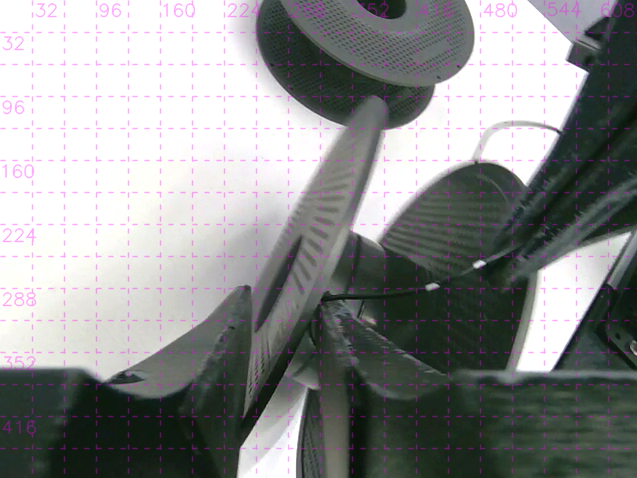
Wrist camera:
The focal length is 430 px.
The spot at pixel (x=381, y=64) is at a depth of 36cm.
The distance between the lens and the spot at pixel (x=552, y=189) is 12cm.
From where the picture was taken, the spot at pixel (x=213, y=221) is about 32cm away.
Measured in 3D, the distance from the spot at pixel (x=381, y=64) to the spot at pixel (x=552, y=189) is 27cm.
